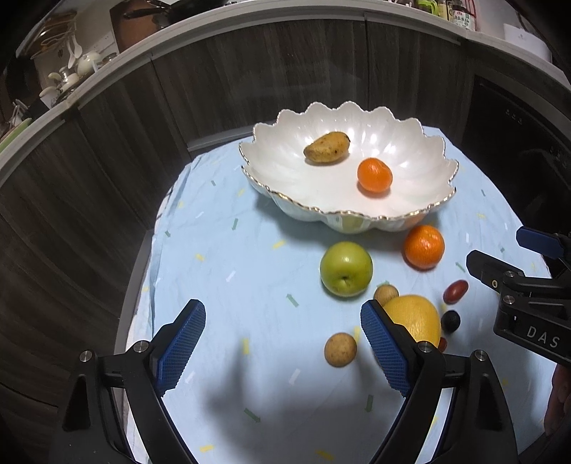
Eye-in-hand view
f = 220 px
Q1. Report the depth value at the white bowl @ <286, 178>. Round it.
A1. about 12 in

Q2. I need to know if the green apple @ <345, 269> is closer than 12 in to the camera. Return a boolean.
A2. true

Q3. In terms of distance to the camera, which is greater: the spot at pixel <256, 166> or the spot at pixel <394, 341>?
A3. the spot at pixel <256, 166>

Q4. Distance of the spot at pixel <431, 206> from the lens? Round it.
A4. about 7 in

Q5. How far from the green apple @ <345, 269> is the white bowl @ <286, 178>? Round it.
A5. about 7 in

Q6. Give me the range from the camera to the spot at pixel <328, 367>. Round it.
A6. about 6 in

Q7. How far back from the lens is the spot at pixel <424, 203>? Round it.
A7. about 9 in

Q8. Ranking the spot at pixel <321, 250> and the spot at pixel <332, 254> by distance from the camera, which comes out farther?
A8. the spot at pixel <321, 250>

